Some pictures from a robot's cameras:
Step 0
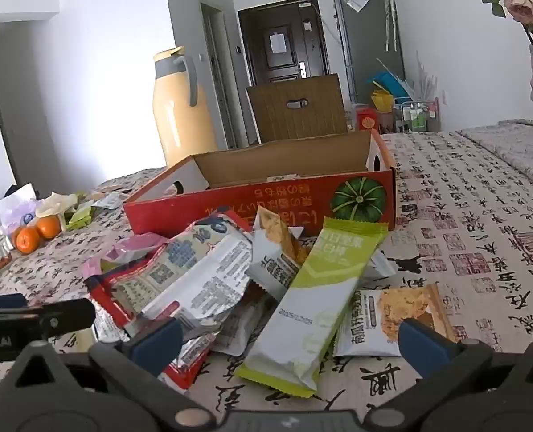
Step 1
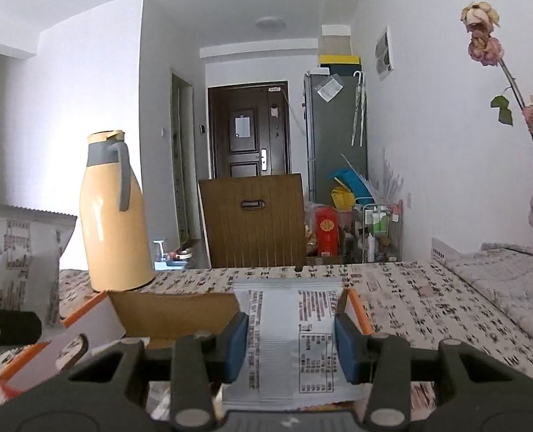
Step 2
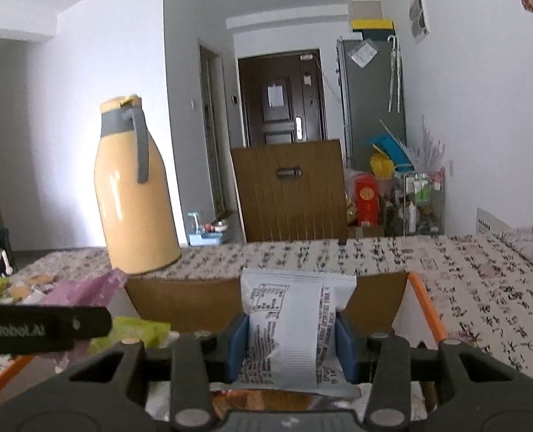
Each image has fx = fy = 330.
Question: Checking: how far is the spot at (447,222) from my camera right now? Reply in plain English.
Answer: The spot at (447,222) is at a depth of 1.8 metres.

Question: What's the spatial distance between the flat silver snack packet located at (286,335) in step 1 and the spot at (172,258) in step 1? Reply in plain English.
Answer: The distance of the flat silver snack packet located at (286,335) in step 1 from the spot at (172,258) in step 1 is about 3.0 metres.

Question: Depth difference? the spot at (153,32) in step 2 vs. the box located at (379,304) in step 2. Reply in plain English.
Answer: The distance from the camera to the spot at (153,32) in step 2 exceeds that to the box located at (379,304) in step 2 by 2.1 metres.

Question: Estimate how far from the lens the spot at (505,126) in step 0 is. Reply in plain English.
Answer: The depth at the spot at (505,126) in step 0 is 0.7 metres.

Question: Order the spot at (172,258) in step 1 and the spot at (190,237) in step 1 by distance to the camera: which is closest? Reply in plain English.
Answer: Between the spot at (172,258) in step 1 and the spot at (190,237) in step 1, the one that comes first in depth is the spot at (172,258) in step 1.

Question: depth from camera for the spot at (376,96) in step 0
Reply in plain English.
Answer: The spot at (376,96) in step 0 sits 2.6 metres from the camera.

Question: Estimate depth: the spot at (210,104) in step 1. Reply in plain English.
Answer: In camera coordinates, the spot at (210,104) in step 1 has a depth of 4.7 metres.

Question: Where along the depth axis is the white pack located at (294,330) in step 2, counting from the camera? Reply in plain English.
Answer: The distance from the camera to the white pack located at (294,330) in step 2 is 0.1 metres.

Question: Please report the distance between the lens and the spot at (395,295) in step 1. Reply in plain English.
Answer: The spot at (395,295) in step 1 appears at a camera distance of 0.5 metres.

